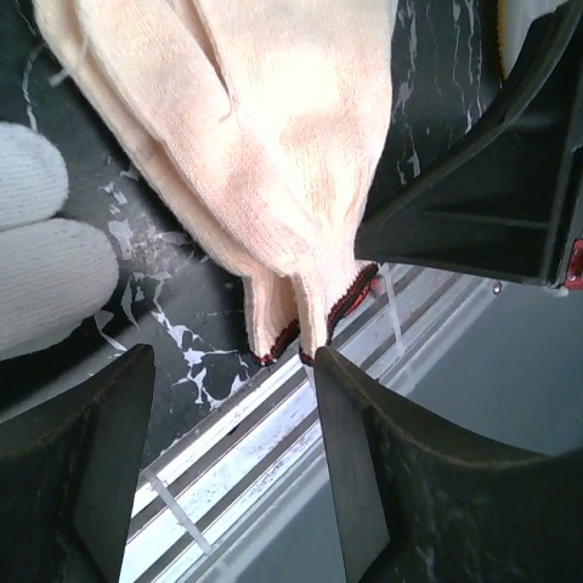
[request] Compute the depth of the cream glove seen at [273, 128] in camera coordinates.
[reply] 0.164m
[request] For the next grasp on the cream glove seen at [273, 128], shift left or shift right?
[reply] right
